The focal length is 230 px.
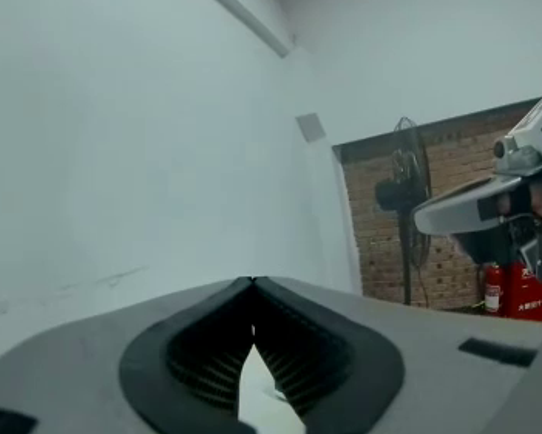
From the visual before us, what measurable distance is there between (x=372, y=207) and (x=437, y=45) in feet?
3.97

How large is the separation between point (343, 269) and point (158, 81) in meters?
1.55

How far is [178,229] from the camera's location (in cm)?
59.9

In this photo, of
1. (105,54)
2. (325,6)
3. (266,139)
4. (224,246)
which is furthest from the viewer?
(325,6)

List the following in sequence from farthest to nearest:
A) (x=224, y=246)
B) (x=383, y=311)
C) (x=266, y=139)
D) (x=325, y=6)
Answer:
1. (x=325, y=6)
2. (x=266, y=139)
3. (x=224, y=246)
4. (x=383, y=311)

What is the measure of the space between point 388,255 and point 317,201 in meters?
0.69

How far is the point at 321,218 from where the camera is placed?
1.63 meters

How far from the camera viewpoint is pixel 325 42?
4.589 feet

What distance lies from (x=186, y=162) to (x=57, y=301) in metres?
0.47

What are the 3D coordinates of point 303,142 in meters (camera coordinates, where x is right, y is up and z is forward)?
(0.233, 0.508, 1.559)

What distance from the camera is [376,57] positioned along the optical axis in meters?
1.28

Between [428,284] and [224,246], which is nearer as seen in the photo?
[224,246]

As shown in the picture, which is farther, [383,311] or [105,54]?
[105,54]

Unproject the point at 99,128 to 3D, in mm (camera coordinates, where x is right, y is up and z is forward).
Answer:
(-373, 177, 401)

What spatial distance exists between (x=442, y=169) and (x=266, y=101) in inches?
49.85

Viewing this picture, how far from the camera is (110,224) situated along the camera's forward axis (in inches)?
17.13

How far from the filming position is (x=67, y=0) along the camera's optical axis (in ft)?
0.87

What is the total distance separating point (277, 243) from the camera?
108.4 cm

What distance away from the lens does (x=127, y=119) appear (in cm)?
46.1

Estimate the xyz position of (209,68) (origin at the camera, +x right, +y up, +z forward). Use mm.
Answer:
(-228, 550, 733)

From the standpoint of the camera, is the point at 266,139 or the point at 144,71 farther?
the point at 266,139

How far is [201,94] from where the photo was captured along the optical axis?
2.274 feet

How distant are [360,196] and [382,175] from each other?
0.734 ft
